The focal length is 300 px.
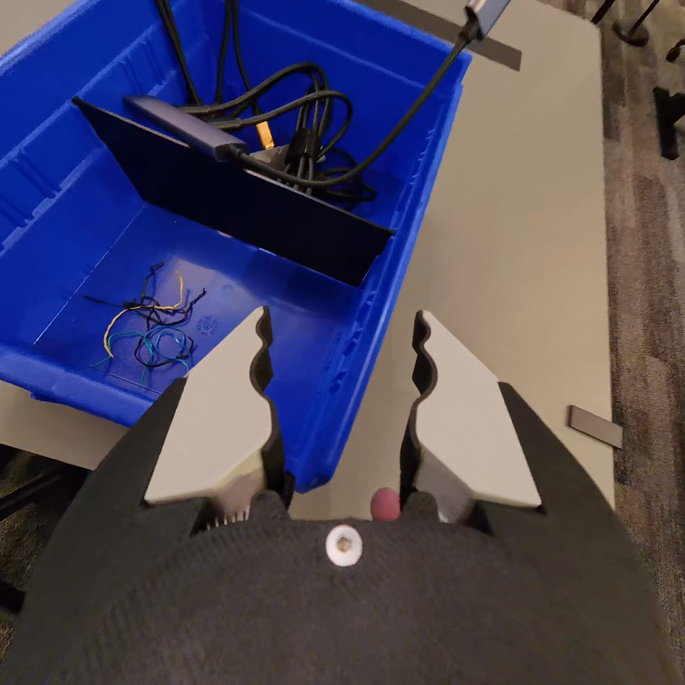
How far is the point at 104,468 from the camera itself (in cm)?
6.5

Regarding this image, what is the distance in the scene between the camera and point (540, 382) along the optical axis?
249 mm

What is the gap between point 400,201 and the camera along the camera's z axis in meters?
0.207

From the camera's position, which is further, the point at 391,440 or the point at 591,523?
the point at 391,440

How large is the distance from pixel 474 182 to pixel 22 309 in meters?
0.383

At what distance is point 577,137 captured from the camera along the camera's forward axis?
0.362m

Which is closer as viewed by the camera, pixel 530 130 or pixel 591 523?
pixel 591 523

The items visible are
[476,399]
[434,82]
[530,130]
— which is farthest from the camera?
[530,130]

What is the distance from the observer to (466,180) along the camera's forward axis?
0.309m

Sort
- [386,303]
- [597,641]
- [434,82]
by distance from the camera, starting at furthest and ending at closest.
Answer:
[434,82] → [386,303] → [597,641]

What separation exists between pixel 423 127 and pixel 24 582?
1130 millimetres

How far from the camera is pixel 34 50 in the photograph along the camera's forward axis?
147mm

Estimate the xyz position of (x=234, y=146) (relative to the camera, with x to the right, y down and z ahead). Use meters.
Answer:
(-0.061, -0.110, 0.167)

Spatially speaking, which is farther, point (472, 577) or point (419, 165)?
point (419, 165)

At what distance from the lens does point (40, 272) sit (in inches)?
7.20

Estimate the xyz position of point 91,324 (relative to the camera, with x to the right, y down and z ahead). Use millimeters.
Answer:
(-171, -12, 204)

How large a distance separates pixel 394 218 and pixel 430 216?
4.14 inches

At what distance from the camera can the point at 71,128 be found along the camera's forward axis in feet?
0.565

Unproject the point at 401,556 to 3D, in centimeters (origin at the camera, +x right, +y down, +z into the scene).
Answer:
(1.0, 3.4, 4.9)

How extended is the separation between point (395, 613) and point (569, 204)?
0.412 meters

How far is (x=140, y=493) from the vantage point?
61 millimetres

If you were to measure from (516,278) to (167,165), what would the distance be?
0.962 ft

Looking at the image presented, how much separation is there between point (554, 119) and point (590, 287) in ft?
0.769
